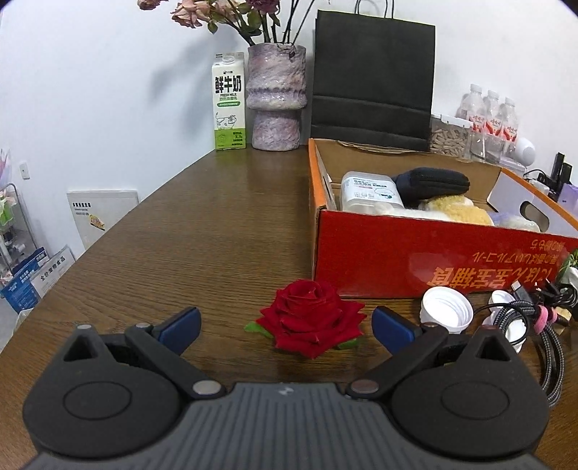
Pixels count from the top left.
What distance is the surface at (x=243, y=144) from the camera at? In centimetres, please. Roughly 60.2 centimetres
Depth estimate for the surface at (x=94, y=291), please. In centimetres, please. Roughly 19.7 centimetres
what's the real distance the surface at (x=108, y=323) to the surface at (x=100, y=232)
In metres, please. Roughly 1.010 metres
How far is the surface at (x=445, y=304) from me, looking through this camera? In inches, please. Roughly 6.6 inches
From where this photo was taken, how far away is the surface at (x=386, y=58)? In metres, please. Roughly 0.436 metres
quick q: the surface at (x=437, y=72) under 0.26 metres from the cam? No
